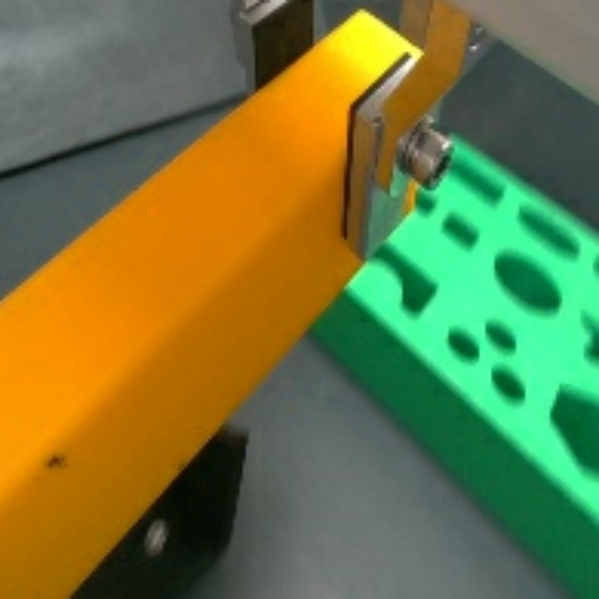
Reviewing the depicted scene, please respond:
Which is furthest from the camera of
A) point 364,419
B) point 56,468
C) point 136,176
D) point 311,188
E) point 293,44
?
point 136,176

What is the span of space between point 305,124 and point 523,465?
8.74 inches

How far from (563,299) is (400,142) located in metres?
0.306

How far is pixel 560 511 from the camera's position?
10.47 inches

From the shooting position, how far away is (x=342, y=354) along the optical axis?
1.109 ft

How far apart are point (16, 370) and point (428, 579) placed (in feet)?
0.797

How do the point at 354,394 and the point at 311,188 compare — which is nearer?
the point at 311,188

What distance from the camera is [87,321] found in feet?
0.316

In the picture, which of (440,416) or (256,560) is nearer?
(256,560)

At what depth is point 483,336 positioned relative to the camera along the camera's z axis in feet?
1.033

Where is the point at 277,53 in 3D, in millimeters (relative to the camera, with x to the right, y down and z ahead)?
(-6, -52, 133)

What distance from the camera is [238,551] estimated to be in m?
0.256

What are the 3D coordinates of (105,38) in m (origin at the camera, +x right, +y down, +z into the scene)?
(-0.177, -0.180, 0.430)

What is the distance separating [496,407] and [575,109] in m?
0.310

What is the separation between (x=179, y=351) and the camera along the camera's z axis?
103 mm

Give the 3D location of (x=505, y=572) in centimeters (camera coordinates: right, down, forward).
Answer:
(12.0, 11.9, 28.1)

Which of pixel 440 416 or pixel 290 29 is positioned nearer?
pixel 290 29

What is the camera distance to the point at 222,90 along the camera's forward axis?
0.507 meters

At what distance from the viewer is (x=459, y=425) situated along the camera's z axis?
0.292m

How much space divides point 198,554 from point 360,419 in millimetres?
124

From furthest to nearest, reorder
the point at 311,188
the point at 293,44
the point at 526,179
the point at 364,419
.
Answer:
the point at 526,179, the point at 364,419, the point at 293,44, the point at 311,188

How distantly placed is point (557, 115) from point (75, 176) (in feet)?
1.514

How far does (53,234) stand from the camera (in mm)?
355
